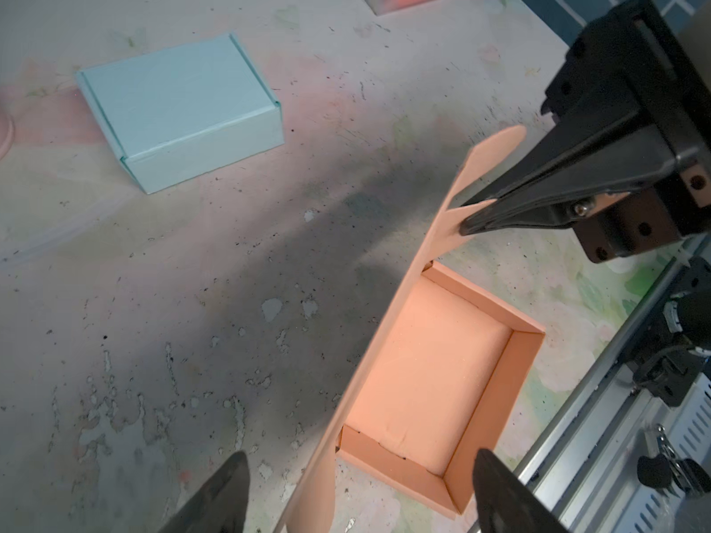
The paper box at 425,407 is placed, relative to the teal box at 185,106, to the right in this shot.
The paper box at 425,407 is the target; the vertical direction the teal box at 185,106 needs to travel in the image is down.
